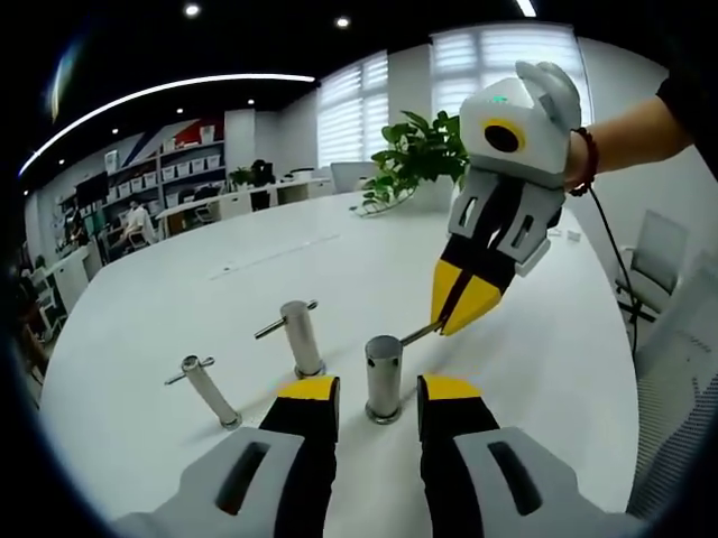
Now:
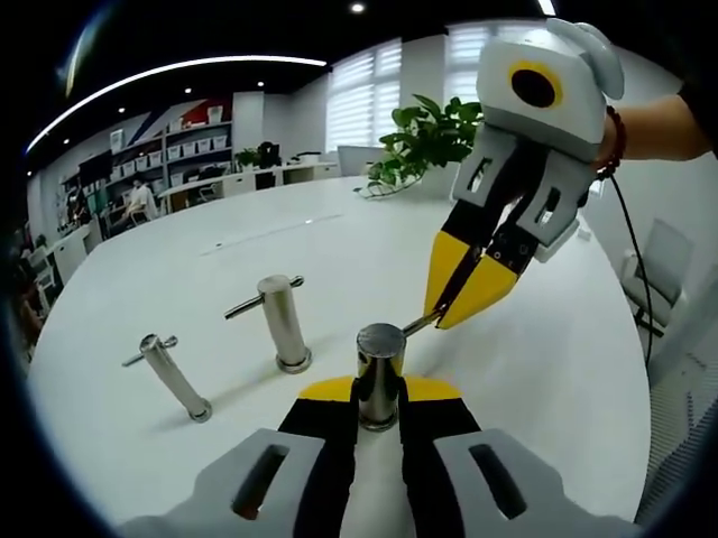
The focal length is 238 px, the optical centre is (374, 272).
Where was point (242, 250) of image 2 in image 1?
[250, 273]
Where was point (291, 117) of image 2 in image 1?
[282, 134]
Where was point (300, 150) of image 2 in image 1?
[293, 167]
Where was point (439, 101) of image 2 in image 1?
[427, 114]
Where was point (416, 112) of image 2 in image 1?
[405, 128]
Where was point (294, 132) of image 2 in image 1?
[286, 149]
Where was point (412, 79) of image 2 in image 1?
[399, 90]
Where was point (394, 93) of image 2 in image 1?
[382, 106]
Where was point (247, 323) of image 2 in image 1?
[265, 341]
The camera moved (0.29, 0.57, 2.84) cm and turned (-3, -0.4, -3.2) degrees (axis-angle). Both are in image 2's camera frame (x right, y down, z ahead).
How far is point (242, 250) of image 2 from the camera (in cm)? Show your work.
Match in image 1: (250, 273)
Lens distortion: too large to triangulate
Depth ≈ 32.4 cm
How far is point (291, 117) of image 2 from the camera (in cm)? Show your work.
Match in image 1: (282, 134)
Lens distortion: too large to triangulate
Depth ≈ 451.0 cm
